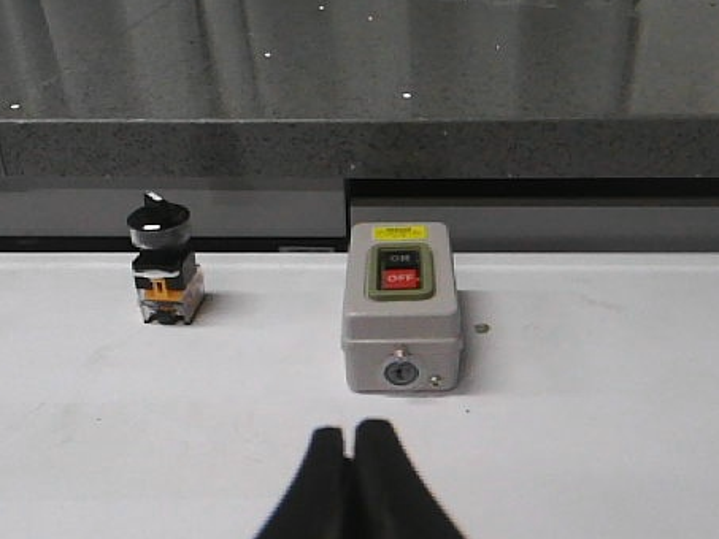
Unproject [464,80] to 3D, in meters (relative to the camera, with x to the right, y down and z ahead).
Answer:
(0.072, -0.131, 0.540)

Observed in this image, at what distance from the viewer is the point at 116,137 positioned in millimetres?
489

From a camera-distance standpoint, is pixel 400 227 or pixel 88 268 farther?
pixel 88 268

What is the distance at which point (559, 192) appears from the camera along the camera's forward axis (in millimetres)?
512

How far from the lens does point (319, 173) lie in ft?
1.608

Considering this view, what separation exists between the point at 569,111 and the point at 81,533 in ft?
1.144

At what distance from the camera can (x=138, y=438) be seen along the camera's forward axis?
14.67 inches

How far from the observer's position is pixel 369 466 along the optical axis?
9.7cm

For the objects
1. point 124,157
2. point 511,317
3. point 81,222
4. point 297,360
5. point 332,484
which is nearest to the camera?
point 332,484

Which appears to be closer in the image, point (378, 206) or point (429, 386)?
point (429, 386)

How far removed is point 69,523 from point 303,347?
15.2 centimetres

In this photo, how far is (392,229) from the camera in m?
0.441

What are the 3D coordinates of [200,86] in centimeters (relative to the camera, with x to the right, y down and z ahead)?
(-11.2, -12.9, 55.1)

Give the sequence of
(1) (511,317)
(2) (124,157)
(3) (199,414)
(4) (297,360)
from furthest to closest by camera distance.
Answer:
(2) (124,157)
(1) (511,317)
(4) (297,360)
(3) (199,414)

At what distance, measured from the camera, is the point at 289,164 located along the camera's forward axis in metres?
0.489

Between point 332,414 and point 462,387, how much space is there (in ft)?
0.223

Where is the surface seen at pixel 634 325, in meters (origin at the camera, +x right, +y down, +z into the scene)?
(0.153, 0.031, 0.440)

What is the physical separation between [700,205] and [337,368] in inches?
10.24

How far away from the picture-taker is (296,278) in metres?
0.501

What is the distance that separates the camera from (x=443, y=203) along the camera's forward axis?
0.514m

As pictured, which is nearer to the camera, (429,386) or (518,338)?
(429,386)

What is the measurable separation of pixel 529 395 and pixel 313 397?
10.8 centimetres

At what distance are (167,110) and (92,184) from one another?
0.230ft
